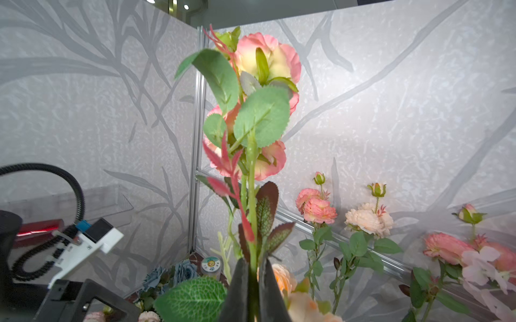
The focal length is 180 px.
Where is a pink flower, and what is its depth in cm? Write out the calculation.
Location: (445, 246)
Edges: (444, 259), (452, 236)
Apparent size = √((452 - 444)² + (259 - 236)²) = 24 px
Physical size ≈ 4.5 cm
Distance = focal length · physical size / apparent size = 180 · 4.5 / 24 = 33.8 cm
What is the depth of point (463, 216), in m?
0.37
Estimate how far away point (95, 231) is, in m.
0.28
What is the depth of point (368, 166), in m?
0.47
